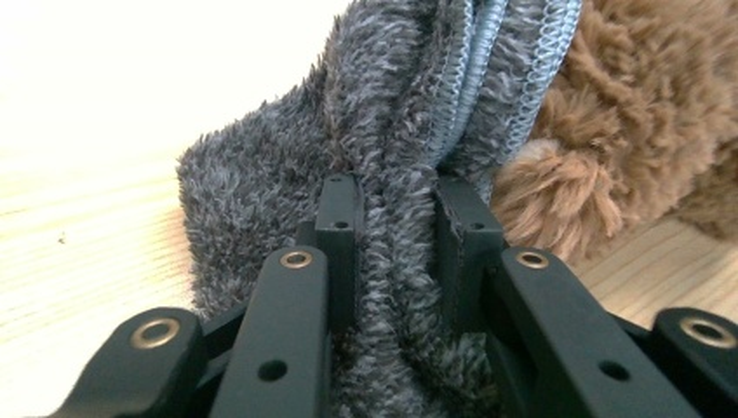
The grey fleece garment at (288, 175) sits 0.12 metres from the camera.
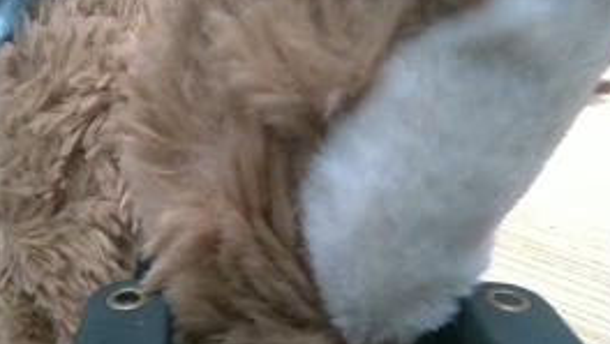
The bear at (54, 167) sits 0.09 metres from the camera.
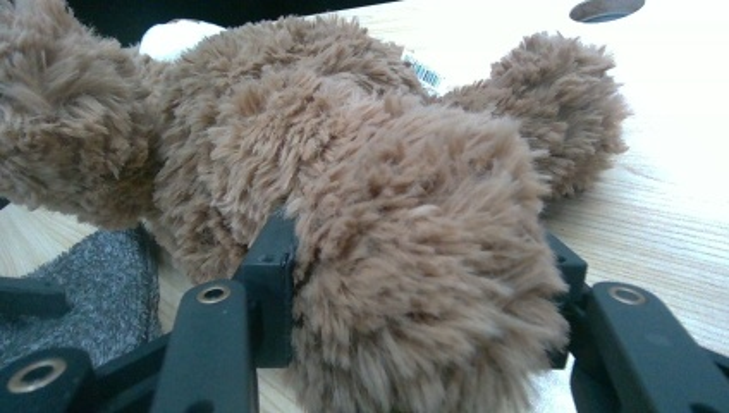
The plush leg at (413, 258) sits 0.07 metres from the camera.
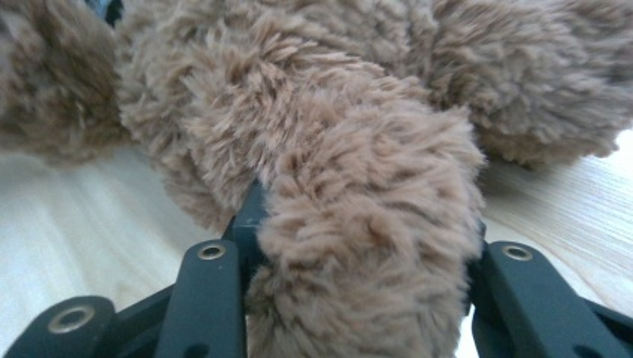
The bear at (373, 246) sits 0.07 metres from the camera.
